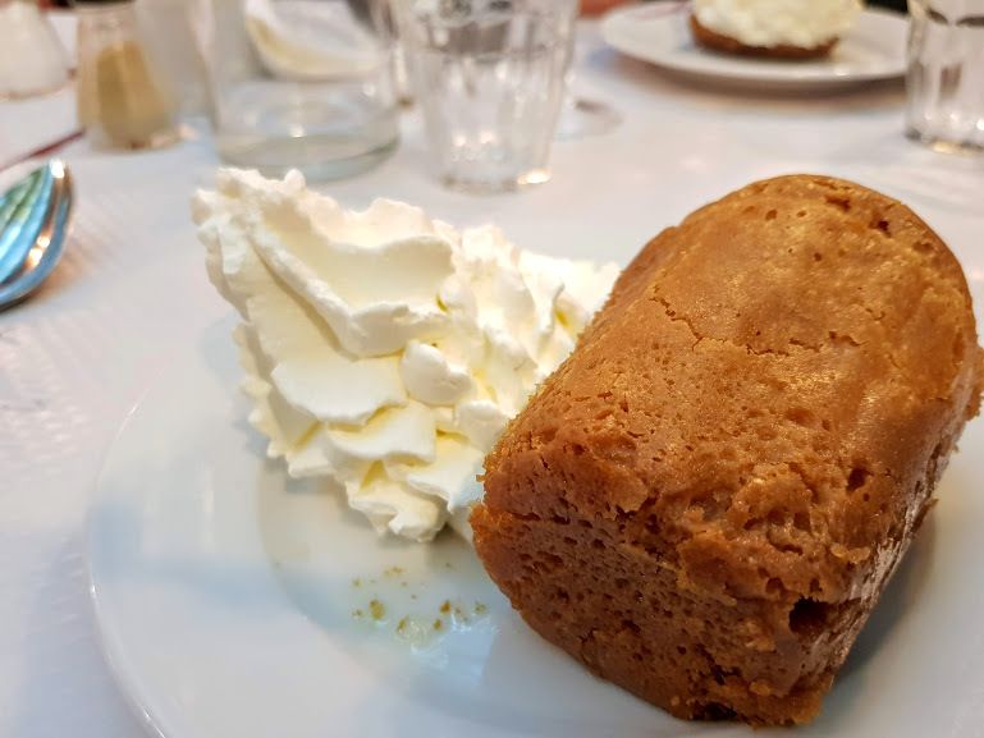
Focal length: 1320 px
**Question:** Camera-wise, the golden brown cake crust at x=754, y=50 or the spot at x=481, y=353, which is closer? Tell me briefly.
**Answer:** Should be the spot at x=481, y=353.

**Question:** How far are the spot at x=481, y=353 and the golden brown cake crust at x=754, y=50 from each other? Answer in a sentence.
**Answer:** The distance is about 29.9 centimetres.

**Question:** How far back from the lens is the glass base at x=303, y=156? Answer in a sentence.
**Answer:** The depth is 53.0 centimetres.

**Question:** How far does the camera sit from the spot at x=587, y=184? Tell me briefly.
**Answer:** Approximately 52.4 centimetres.

